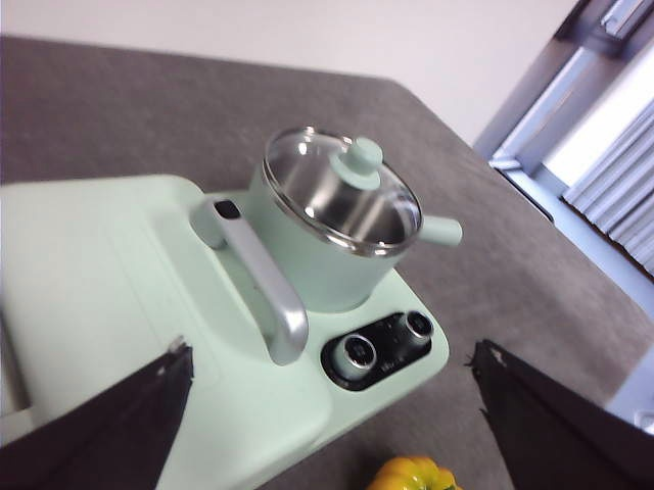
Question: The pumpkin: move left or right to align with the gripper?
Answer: left

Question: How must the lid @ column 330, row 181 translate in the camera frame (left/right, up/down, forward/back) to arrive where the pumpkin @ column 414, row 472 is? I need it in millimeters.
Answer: right by 65 mm / down by 229 mm / back by 33 mm

